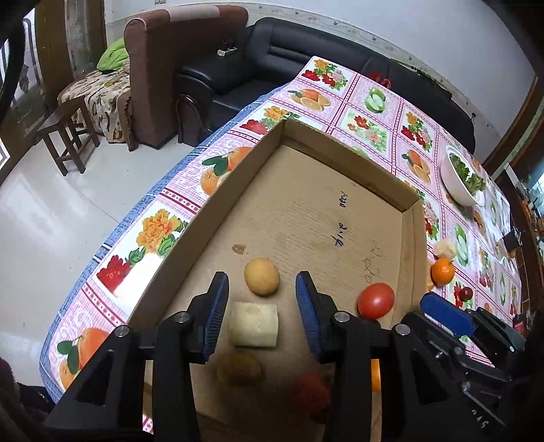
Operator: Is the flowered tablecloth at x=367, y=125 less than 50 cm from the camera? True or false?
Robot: True.
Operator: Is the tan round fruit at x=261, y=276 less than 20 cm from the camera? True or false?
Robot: True.
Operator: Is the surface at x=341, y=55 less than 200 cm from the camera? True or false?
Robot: True.
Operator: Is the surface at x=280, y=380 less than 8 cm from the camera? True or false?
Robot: False.
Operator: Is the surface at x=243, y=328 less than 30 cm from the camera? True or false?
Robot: True.
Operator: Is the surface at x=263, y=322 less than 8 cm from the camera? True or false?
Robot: False.
